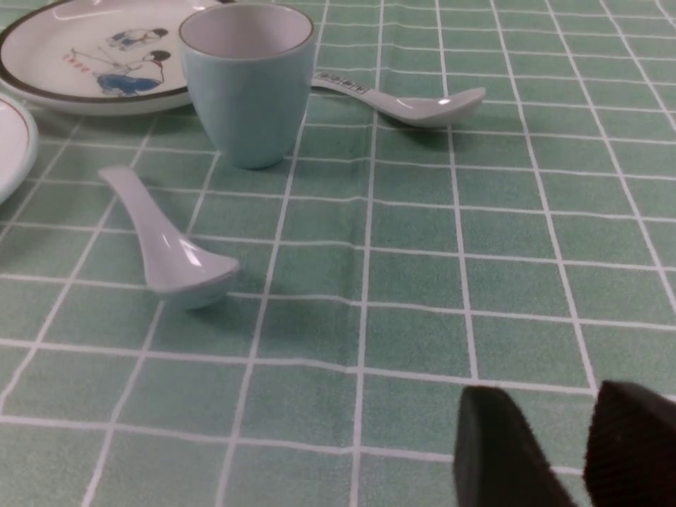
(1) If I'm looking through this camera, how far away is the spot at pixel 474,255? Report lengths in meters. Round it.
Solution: The camera is 0.33 m from the spot at pixel 474,255.
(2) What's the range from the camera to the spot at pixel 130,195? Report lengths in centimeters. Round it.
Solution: It's roughly 34 cm from the lens.
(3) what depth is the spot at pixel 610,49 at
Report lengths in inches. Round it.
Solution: Looks like 20 in.
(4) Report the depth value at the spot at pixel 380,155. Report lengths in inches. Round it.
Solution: 16 in or so.
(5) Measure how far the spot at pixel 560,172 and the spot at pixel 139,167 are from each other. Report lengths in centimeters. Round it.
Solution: Around 25 cm.
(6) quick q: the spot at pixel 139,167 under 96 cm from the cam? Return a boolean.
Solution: true
